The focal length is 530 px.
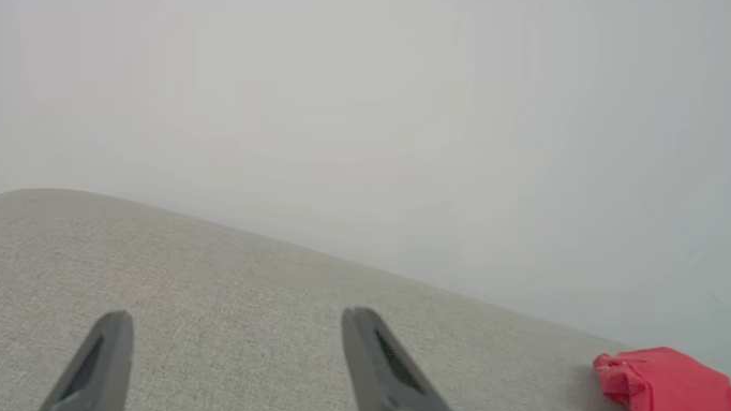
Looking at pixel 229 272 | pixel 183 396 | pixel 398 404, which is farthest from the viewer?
pixel 229 272

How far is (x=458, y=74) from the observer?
617 mm

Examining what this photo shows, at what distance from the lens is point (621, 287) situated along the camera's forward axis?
0.697 metres

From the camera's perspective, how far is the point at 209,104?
24.51 inches

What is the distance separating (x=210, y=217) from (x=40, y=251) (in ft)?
1.035

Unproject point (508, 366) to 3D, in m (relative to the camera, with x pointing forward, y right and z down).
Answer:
(0.392, 0.101, 0.115)

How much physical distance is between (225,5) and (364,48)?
159 millimetres

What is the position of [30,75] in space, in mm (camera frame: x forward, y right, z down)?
(614, -418, -171)

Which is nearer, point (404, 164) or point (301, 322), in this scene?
point (301, 322)

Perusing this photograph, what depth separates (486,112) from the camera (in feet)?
2.066

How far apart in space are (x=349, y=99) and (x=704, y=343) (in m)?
0.532

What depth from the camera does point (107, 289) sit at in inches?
12.98

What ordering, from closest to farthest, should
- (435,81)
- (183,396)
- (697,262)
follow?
(183,396) < (435,81) < (697,262)

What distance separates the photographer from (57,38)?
601mm

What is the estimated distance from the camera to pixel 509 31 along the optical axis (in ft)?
1.989

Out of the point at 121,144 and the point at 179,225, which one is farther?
the point at 121,144

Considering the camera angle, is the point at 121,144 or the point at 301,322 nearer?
the point at 301,322

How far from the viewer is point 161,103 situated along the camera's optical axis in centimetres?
62.2

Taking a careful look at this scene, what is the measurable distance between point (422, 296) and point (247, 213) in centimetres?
28.7

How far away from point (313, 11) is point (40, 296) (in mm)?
421

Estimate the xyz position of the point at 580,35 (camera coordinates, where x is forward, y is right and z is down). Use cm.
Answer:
(60.9, 20.9, -16.6)

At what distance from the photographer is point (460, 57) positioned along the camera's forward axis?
0.612 m

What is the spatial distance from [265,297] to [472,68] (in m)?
0.363
